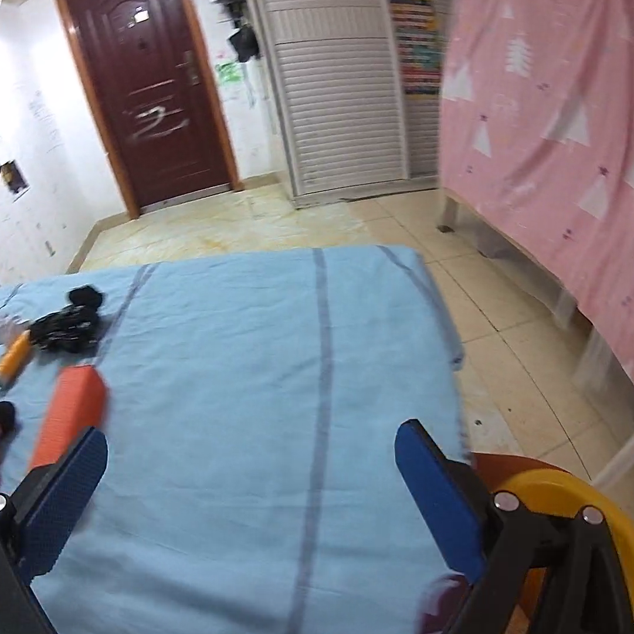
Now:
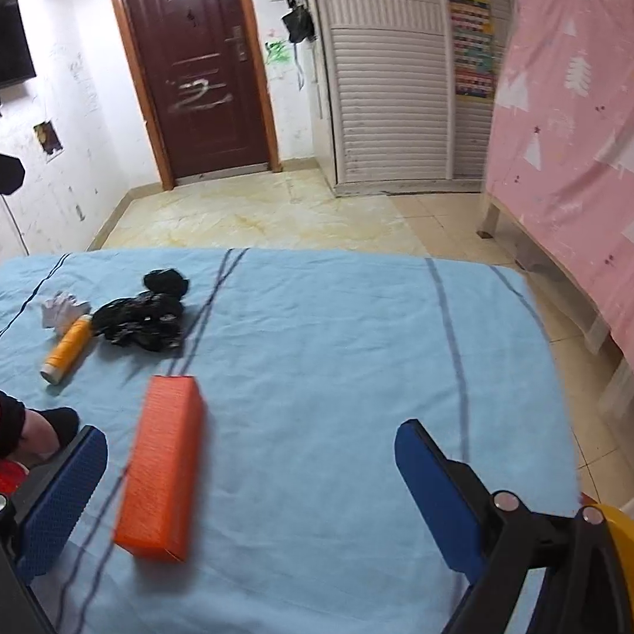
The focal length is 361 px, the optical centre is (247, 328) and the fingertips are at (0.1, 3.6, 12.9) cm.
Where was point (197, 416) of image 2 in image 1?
[97, 398]
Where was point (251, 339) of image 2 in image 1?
[149, 335]
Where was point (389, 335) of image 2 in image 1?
[264, 318]
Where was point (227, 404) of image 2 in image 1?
[124, 388]
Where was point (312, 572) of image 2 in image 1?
[173, 517]
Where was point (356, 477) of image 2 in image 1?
[217, 437]
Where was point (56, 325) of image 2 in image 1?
[5, 341]
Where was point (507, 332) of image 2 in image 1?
[385, 303]
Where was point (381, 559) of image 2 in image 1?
[233, 507]
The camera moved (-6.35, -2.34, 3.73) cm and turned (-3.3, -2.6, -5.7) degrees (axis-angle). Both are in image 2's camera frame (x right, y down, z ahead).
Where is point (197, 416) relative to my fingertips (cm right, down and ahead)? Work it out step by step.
Same point in image 1: (97, 398)
Lens distortion: too large to triangulate
Depth ≈ 18.2 cm
Right of the camera ≈ -2.6 cm
Down from the camera ≈ 4.6 cm
From the fingertips = (right, down, depth) − fingertips = (-2.6, 4.6, 18.2) − (0.1, 3.6, 12.9) = (-2.7, 1.0, 5.3) cm
Between the fingers? no
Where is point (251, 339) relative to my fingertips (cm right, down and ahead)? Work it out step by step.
Same point in image 1: (149, 335)
Lens distortion: small
Without the rotation = (149, 335) rotated by (3.3, 2.6, 5.7) degrees = (167, 305)
Disparity in x = 167 − 251 = -84 px
Pixels from centre = 167 − 247 = -80 px
Depth = (focal length × move right − pixels from centre × move ahead) ÷ disparity = (361 × (-6.35) − (-80) × 3.73) ÷ (-84) = (-2292.35 − (-298.4)) ÷ (-84) = -1993.95 ÷ (-84) = 23.7 cm
Right of the camera = (x − centre x) × depth ÷ focal length = (251 − 247) × 23.7 ÷ 361 = 0.3 cm
Down from the camera = (y − centre y) × depth ÷ focal length = (339 − 328) × 23.7 ÷ 361 = 0.7 cm
From the fingertips = (right, down, depth) − fingertips = (0.3, 0.7, 23.7) − (0.1, 3.6, 12.9) = (0.2, -2.9, 10.8) cm
Between the fingers? no
